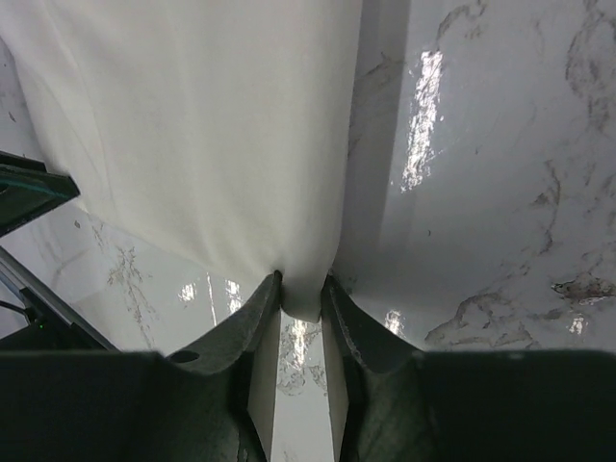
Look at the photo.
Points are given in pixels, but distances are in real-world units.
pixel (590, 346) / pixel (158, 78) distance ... 7.3 in
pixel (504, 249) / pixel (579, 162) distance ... 1.1 in
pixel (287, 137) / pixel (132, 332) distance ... 10.8 in
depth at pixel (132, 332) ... 12.8 in
